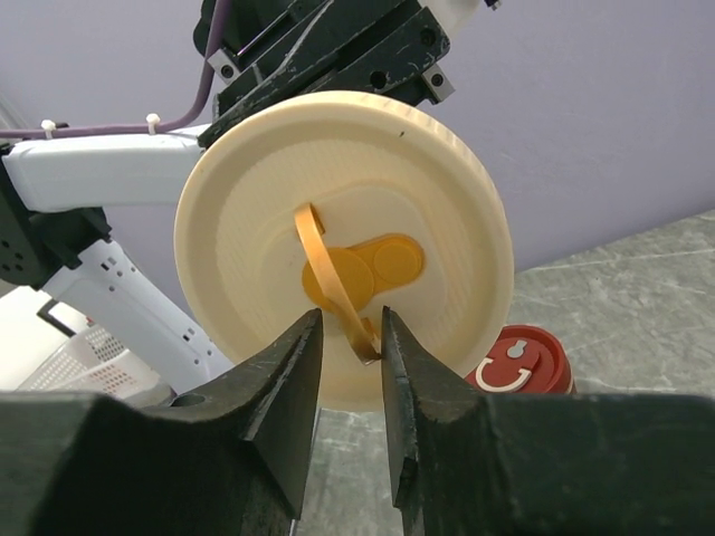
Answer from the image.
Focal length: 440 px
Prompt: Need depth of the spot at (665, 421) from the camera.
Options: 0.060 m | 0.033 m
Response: 0.033 m

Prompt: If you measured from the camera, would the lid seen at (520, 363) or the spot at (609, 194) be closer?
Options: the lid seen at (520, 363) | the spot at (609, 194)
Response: the lid seen at (520, 363)

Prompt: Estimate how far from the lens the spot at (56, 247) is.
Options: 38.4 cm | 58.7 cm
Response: 38.4 cm

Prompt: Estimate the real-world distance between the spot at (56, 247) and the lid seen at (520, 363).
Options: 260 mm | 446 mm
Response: 446 mm

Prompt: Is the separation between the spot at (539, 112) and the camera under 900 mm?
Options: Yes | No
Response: Yes

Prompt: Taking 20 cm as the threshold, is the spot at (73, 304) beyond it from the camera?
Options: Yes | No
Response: Yes

